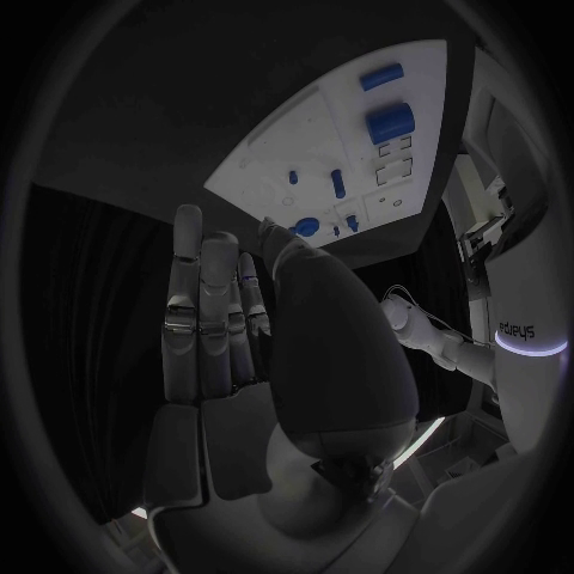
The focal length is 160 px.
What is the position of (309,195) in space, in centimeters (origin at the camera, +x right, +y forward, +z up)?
(5.0, 28.2, 13.6)

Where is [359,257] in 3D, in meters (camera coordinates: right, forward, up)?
(0.333, 0.651, 0.099)

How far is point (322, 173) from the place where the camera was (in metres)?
0.23

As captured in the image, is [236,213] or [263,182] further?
[236,213]

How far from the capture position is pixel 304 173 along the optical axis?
0.760ft

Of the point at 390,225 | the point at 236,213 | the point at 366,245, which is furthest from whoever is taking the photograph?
the point at 366,245

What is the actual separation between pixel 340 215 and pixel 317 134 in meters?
0.21

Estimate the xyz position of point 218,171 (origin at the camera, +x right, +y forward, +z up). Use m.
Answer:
(-0.101, 0.218, 0.145)

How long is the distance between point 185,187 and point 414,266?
1.63m

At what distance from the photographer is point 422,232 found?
0.46 metres

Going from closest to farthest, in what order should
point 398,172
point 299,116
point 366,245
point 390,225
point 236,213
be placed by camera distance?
point 299,116, point 398,172, point 236,213, point 390,225, point 366,245

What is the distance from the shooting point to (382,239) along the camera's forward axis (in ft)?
1.65

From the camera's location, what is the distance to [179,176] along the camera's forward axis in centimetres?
21.1

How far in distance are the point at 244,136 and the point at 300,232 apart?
23.4 centimetres

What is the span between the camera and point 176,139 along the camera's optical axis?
155 millimetres

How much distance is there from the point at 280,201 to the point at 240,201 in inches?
3.00

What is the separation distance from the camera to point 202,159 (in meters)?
0.20

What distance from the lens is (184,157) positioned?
0.18m

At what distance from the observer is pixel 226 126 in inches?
6.32

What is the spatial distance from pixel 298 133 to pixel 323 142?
0.04 metres

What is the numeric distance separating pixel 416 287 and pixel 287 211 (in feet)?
4.63

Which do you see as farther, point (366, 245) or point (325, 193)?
point (366, 245)

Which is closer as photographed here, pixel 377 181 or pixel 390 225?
pixel 377 181
